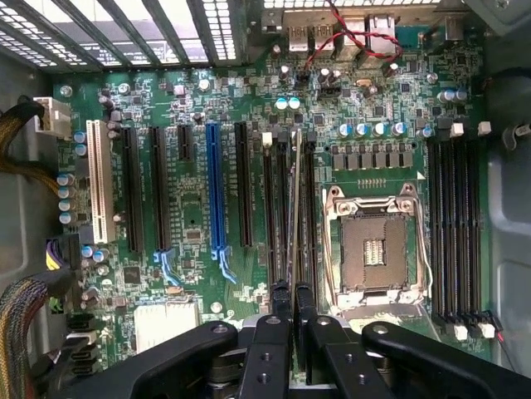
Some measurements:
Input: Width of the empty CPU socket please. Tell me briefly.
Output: About 4.9 centimeters.
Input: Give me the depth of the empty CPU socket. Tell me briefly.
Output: Maybe 24.8 centimeters.
